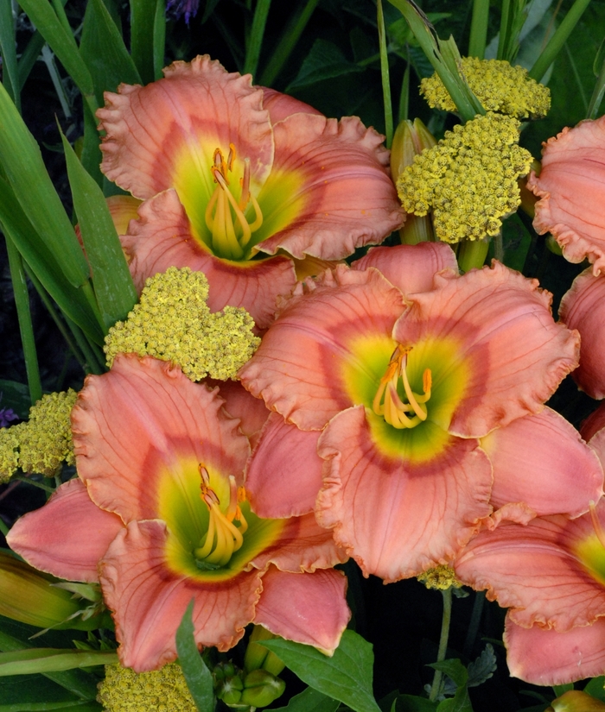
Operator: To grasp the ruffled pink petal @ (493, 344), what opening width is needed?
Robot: 5.6 centimetres
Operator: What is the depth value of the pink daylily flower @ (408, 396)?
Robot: 47.9 centimetres
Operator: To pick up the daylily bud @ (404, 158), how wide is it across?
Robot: 2.2 centimetres
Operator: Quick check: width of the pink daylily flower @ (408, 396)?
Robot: 12.3 centimetres
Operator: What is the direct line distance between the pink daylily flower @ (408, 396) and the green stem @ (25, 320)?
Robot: 17.3 centimetres
